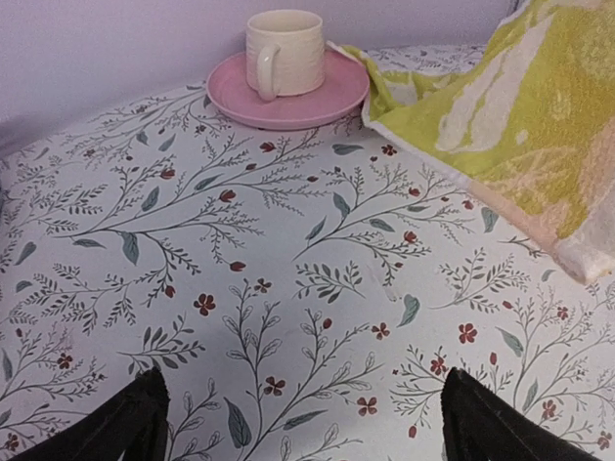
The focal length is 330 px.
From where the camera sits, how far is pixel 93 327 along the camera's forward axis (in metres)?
0.218

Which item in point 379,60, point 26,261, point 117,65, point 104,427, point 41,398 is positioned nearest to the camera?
point 104,427

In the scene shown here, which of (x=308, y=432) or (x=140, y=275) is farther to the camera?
(x=140, y=275)

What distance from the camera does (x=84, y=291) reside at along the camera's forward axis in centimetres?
23.5

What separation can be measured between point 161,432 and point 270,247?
0.187 metres

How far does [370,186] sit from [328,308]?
128 millimetres

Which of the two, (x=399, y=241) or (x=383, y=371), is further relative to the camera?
(x=399, y=241)

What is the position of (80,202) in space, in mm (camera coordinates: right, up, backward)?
(-235, 28, -291)

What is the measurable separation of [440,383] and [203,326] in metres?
0.172

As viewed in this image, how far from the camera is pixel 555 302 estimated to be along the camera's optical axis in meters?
0.235

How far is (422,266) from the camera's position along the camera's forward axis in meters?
0.257

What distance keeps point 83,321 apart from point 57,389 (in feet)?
0.199

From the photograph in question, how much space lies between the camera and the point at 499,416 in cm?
6.3

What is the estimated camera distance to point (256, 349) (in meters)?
0.218

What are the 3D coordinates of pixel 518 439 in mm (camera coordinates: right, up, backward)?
(47, -46, -53)

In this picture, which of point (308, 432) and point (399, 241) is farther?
point (399, 241)

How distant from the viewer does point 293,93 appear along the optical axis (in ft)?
1.236

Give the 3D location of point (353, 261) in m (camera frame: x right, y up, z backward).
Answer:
(0.036, -0.024, -0.259)

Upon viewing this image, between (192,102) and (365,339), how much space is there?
34.8cm

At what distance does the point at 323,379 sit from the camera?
206 millimetres

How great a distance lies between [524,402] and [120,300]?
320 mm

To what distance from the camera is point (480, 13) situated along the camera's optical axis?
0.524 m

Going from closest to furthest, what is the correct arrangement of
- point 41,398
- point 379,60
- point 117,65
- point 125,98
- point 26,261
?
1. point 41,398
2. point 26,261
3. point 117,65
4. point 125,98
5. point 379,60
